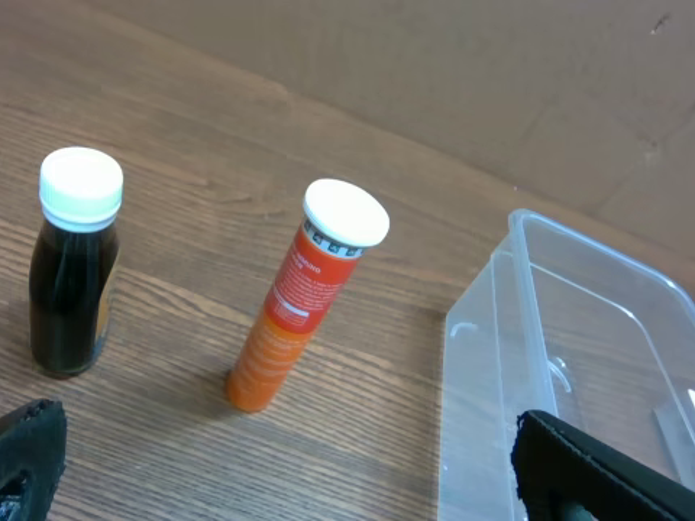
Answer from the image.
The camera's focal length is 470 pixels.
Left/right offset of the container at <581, 342> with respect to the end effector?
(A) 229 mm to the right
(B) 229 mm to the left
(A) 229 mm to the right
Left/right offset of the white cap at <78, 172> with respect to the end effector?
(A) 77 mm to the right
(B) 77 mm to the left
(B) 77 mm to the left
Left/right offset of the orange tube at <346, 225> with respect to the end effector?
(A) 21 mm to the right
(B) 21 mm to the left
(A) 21 mm to the right
Moving forward 60 mm along where it's aimed, does the hand stay short of the orange tube at <346, 225>?
(A) No
(B) Yes
(B) Yes
Find the distance between the container at <581, 342> and the camera.
(A) 237 mm
(B) 365 mm
(C) 563 mm
(B) 365 mm
Quick check: fingertips to the white cap at <78, 172>, along the approach axis, how far?
(A) 164 mm
(B) 100 mm
(C) 61 mm
(D) 269 mm
(B) 100 mm
